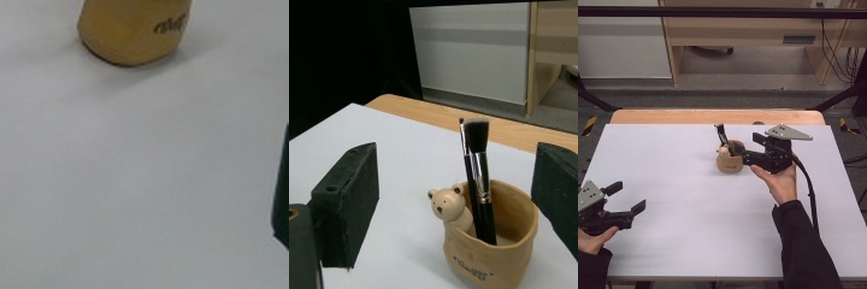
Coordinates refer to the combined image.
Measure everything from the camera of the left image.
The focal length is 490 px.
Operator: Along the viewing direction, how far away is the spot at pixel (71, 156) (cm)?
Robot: 28.7 centimeters
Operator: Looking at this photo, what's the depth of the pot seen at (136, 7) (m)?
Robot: 0.347 meters
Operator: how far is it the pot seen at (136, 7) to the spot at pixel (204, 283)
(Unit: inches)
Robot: 7.6 inches
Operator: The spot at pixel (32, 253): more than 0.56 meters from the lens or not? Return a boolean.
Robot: False
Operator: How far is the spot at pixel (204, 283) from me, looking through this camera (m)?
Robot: 0.243 meters
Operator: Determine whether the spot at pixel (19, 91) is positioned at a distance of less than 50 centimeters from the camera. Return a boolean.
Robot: True
